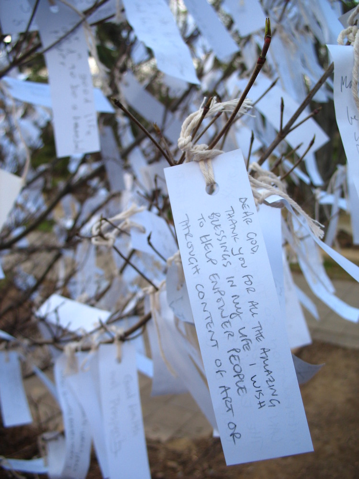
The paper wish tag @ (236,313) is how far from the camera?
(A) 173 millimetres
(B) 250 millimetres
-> B
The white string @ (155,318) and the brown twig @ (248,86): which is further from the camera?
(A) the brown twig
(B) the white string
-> B
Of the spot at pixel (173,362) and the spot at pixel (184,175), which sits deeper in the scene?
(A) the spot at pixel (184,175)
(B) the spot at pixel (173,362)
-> B
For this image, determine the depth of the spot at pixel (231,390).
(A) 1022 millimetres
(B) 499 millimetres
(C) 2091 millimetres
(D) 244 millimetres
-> D
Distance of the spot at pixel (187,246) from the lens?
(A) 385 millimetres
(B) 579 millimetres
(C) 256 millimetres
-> C
